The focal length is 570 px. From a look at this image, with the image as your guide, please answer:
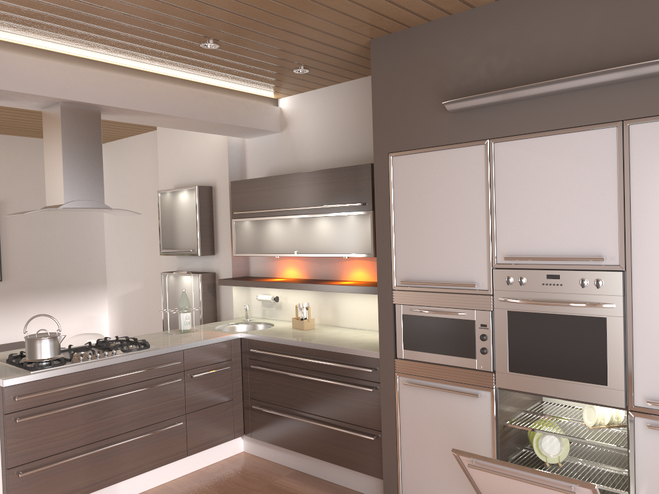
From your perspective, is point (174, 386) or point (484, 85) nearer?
point (484, 85)

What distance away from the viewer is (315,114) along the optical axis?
434 cm

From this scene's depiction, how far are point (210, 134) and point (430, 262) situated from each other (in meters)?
2.68

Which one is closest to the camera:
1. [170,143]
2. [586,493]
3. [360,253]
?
[586,493]

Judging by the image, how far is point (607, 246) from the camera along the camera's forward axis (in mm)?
2464

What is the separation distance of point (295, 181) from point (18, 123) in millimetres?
2928

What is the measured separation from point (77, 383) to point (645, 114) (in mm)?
3164

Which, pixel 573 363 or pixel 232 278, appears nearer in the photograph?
pixel 573 363

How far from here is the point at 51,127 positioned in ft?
11.2

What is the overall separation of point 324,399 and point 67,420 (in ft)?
4.92

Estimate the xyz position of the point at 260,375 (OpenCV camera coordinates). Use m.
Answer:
(-0.49, 0.91, 4.03)

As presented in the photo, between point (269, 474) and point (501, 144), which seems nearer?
point (501, 144)

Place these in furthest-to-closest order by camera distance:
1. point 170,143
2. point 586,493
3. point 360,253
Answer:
1. point 170,143
2. point 360,253
3. point 586,493

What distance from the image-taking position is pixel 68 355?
3.50 meters

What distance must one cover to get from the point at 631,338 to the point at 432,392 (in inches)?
41.3

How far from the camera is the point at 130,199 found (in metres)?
6.14

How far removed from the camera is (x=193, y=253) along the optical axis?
4.90 metres

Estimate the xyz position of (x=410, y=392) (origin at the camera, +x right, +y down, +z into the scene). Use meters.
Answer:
(0.45, 0.81, 3.16)

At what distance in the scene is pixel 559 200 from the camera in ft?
8.49

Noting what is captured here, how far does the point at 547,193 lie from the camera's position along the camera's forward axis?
2.62 meters

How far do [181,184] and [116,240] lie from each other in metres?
1.58

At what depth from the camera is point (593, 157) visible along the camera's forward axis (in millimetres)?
2486

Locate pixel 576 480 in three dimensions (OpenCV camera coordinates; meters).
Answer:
(0.93, 0.88, 2.15)
